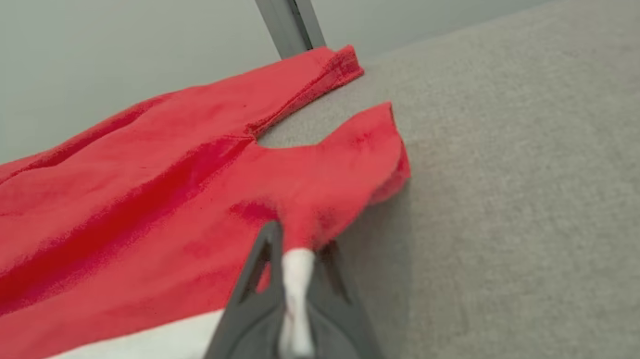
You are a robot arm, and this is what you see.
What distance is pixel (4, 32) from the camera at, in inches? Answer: 25 inches
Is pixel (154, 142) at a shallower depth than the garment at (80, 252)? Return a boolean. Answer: False
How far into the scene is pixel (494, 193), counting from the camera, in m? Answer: 0.18 metres
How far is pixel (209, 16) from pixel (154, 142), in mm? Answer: 373 millimetres
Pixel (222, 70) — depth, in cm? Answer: 64 centimetres
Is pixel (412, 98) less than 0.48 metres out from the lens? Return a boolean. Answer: True
